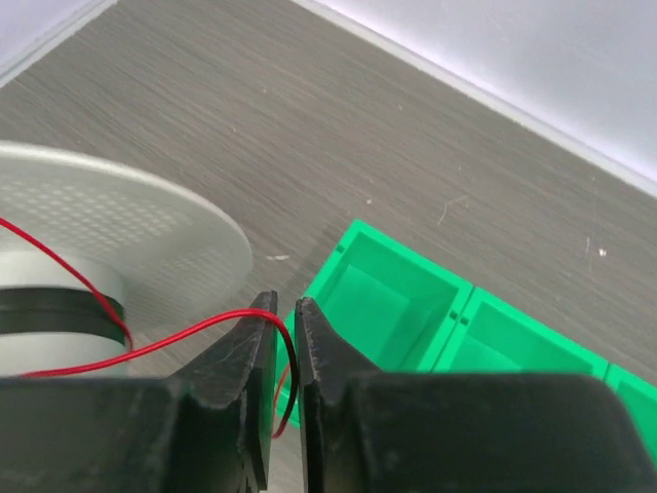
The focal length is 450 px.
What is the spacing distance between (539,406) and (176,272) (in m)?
0.178

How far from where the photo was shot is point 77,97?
1.754 ft

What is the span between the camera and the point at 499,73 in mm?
577

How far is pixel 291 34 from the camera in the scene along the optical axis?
60.8cm

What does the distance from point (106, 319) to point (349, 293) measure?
0.314m

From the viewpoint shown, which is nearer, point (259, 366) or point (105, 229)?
point (259, 366)

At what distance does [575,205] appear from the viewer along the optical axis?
20.99 inches

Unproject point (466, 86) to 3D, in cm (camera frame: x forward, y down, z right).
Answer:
(59.5, -20.8, 17.9)

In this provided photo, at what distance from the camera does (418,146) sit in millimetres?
548

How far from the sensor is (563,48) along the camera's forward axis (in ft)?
1.685

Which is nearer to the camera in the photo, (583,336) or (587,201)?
(583,336)

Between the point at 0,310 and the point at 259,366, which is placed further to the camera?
the point at 0,310

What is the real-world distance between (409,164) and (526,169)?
14.1 cm

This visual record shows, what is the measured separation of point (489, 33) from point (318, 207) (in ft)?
0.973

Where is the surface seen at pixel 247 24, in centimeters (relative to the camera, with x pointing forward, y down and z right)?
(61.0, -30.8, -11.2)

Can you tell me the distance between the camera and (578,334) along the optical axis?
46.8 cm

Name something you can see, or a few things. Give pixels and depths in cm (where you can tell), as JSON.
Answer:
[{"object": "spool hub", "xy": [7, 308], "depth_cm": 13.9}, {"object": "red cable", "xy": [175, 337]}]

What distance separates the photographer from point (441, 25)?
57.0 cm
